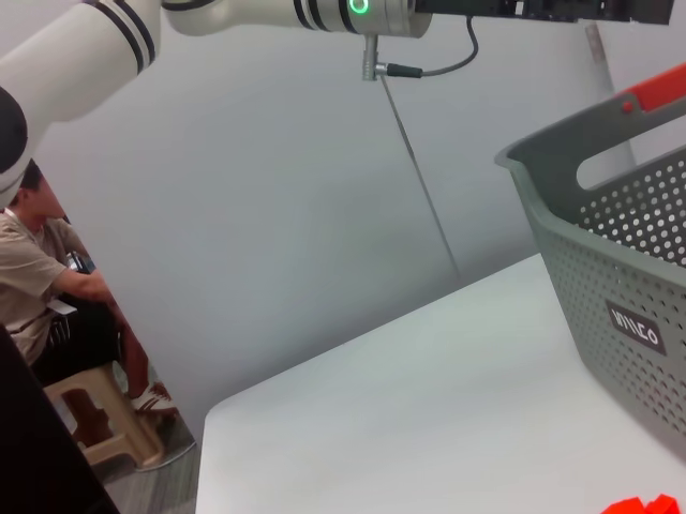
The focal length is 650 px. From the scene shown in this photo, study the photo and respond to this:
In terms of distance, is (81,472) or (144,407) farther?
(144,407)

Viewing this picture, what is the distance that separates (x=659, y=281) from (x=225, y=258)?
56.2 cm

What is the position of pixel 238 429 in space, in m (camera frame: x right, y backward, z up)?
(-0.119, -0.699, -0.181)

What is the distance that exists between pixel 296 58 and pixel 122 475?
78.71 inches

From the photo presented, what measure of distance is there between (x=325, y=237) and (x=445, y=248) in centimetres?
15.5

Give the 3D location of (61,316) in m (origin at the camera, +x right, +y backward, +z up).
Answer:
(-0.916, -2.088, -0.177)

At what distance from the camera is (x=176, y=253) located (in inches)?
30.94

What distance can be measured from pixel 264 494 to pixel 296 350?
286 millimetres

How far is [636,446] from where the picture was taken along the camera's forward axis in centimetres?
44.1

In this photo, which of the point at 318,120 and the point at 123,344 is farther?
the point at 123,344

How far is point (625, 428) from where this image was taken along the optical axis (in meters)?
0.460

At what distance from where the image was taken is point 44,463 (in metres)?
0.677

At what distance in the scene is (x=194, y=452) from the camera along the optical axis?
224.1 centimetres

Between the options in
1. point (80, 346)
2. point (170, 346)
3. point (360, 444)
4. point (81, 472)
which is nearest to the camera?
point (360, 444)

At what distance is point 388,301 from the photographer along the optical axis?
2.756ft

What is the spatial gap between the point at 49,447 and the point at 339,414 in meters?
0.302

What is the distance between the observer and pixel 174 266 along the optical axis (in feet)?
2.594

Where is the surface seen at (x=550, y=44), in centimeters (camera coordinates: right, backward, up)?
(23.4, -76.4, 25.3)

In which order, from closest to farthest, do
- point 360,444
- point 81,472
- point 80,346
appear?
point 360,444 < point 81,472 < point 80,346

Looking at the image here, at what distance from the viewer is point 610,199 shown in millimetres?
545

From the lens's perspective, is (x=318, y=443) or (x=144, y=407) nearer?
(x=318, y=443)

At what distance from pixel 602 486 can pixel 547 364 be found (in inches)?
6.32

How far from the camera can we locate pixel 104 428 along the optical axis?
2.290 metres
